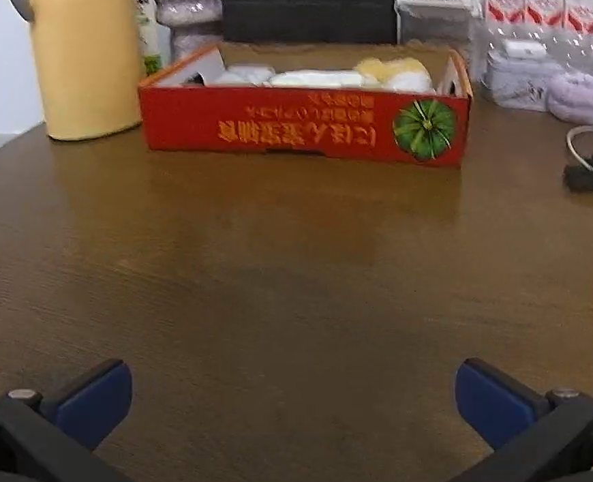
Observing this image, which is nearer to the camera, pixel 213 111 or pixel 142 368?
pixel 142 368

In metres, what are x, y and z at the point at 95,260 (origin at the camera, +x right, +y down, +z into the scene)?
(-0.142, 0.014, 0.341)

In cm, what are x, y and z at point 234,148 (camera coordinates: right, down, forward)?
(-6.0, -9.0, 48.9)

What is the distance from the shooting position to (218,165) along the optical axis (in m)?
0.47

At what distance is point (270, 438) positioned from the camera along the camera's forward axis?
0.710ft

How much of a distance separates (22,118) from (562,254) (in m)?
1.15

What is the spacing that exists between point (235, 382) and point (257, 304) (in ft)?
0.20

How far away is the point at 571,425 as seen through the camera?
7.4 cm

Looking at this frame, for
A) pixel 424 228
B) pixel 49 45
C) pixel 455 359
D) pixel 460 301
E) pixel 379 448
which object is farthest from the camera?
pixel 49 45

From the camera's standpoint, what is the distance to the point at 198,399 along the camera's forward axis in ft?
0.77

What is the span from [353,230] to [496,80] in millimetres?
390

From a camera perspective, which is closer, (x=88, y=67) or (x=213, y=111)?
(x=213, y=111)

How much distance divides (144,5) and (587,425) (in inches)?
30.64

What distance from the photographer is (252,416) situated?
228mm

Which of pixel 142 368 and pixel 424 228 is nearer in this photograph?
pixel 142 368

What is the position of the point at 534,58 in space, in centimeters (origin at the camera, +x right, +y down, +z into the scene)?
(31.0, -23.8, 58.2)

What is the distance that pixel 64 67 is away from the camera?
0.51m

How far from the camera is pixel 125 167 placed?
48.1 centimetres

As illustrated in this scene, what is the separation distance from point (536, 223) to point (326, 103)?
0.21 meters

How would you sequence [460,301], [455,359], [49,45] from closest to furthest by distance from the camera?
[455,359] → [460,301] → [49,45]

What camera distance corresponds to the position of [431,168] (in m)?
0.45

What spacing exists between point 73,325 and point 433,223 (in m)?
0.26

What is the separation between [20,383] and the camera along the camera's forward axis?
0.24 meters
